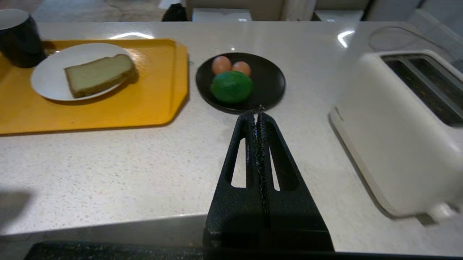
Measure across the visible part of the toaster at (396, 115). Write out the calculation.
Physical size: about 25.5 cm
Endpoints: (396, 51), (396, 217)
Size in pixels = 217 - 51 = 166 px
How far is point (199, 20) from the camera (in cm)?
191.0
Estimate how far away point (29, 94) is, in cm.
47.9
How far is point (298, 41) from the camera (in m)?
0.67
